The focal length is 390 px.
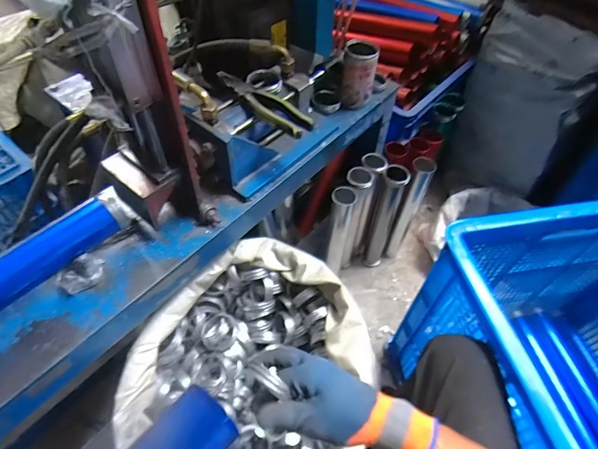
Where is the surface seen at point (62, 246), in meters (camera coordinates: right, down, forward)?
(-0.306, 0.029, 0.500)

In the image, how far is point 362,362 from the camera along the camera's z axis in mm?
544

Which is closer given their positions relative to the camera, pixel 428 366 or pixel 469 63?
pixel 428 366

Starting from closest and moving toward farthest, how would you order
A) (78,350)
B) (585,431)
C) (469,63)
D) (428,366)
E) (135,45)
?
(135,45) < (78,350) < (428,366) < (585,431) < (469,63)

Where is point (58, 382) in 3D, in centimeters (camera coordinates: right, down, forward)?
(-29.3, 19.2, 46.9)

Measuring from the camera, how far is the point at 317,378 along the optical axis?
0.40 metres

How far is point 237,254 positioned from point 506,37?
87.5 cm

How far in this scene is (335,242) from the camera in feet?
3.21

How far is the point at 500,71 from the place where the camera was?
1.02 meters

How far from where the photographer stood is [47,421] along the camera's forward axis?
773 millimetres

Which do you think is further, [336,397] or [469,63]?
[469,63]

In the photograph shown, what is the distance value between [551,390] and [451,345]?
0.47m

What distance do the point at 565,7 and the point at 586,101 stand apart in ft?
0.77

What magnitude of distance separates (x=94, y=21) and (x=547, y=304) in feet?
3.51

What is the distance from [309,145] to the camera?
27.26 inches

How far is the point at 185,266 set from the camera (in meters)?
0.56

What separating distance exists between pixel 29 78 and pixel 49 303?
80.8 centimetres

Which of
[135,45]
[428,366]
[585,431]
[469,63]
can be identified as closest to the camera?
[135,45]

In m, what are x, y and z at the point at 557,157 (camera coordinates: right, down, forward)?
(0.677, -0.176, 1.009)

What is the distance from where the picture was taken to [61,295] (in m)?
0.51

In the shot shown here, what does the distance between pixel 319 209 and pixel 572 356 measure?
28.17 inches

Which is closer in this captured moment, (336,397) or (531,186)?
(336,397)

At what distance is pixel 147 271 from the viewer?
21.07 inches
